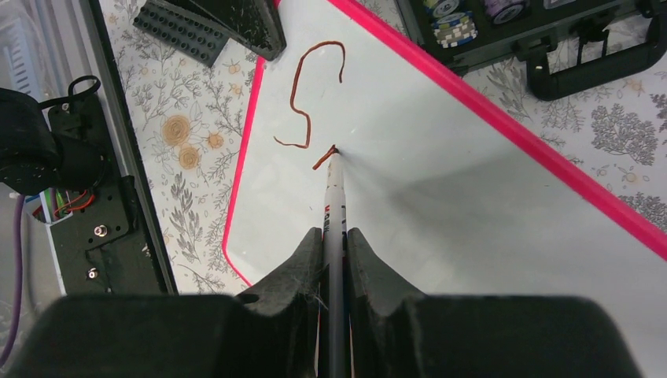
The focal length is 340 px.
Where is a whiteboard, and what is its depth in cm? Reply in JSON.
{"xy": [471, 214], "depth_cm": 15.4}
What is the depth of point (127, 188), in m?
0.424
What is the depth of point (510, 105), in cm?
36.7
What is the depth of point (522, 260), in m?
0.149
